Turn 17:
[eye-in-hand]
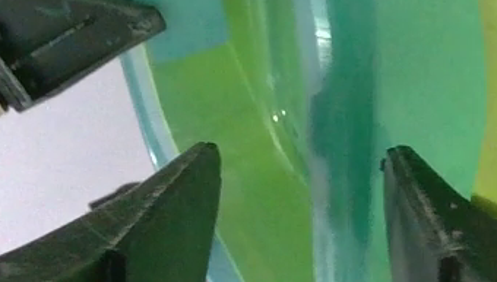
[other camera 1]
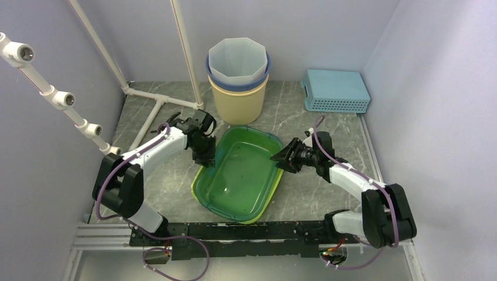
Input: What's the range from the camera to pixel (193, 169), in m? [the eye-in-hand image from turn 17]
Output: Roughly 0.127 meters from the viewpoint.
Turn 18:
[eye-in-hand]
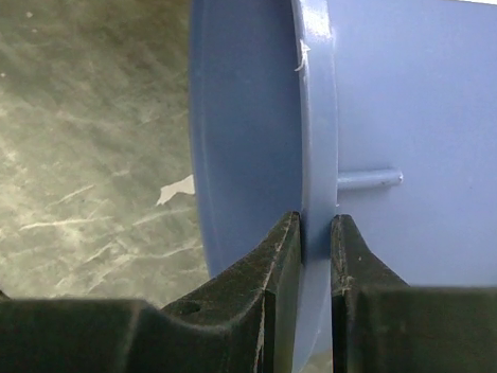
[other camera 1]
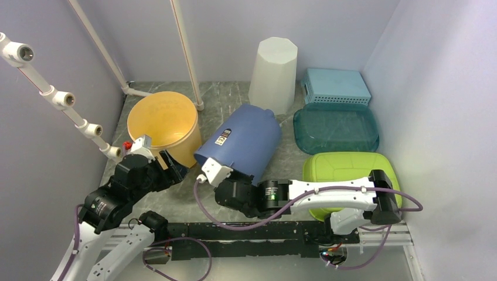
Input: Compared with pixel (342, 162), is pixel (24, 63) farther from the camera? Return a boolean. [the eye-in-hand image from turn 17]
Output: True
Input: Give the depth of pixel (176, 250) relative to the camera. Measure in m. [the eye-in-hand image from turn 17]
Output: Pixel (176, 250) sits about 0.115 meters away.
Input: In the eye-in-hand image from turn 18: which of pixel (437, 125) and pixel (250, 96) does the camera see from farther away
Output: Probably pixel (250, 96).
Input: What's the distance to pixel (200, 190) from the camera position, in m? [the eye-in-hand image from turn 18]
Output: It's about 0.321 meters away.
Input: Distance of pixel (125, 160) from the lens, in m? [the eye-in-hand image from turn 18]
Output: Estimated at 0.343 meters.
